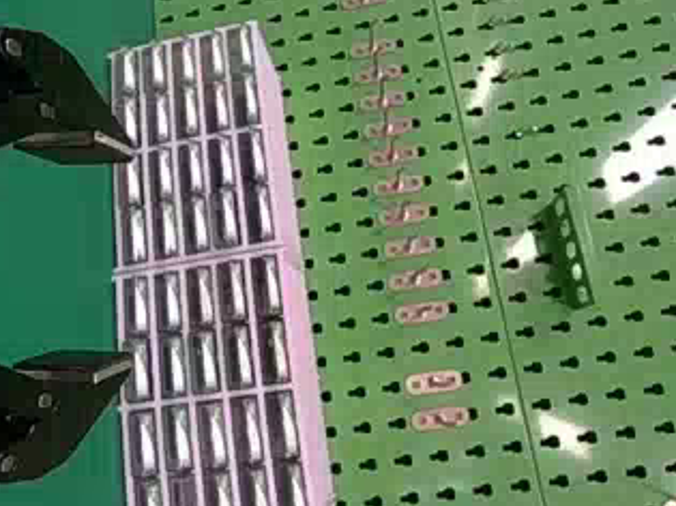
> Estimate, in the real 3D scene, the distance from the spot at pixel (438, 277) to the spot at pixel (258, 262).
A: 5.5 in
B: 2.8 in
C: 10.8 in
C
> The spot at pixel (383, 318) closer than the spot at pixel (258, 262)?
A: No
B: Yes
A
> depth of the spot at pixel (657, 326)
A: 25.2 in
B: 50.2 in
A
